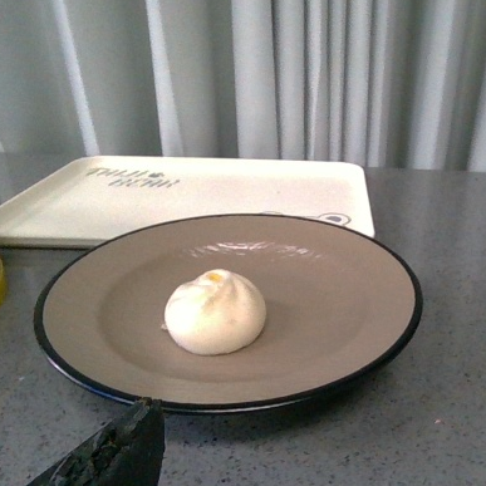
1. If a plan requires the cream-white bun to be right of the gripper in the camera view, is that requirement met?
no
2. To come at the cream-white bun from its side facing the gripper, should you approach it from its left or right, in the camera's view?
right
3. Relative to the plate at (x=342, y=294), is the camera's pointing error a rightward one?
no
